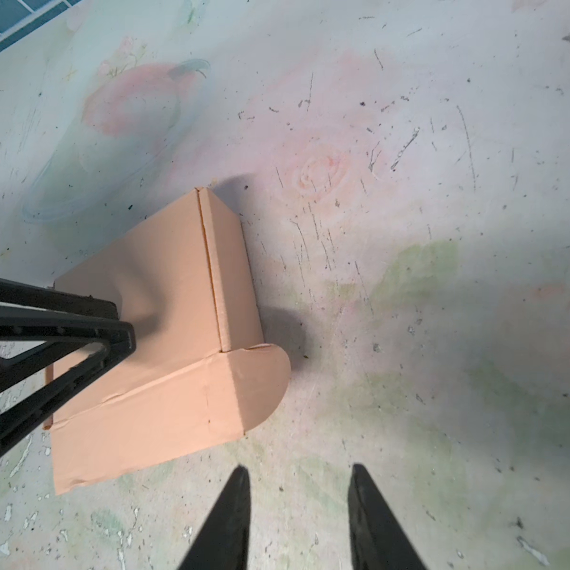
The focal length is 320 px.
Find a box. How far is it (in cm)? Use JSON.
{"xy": [175, 321], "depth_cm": 18.3}
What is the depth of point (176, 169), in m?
0.278
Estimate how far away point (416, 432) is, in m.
0.160
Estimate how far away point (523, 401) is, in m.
0.145
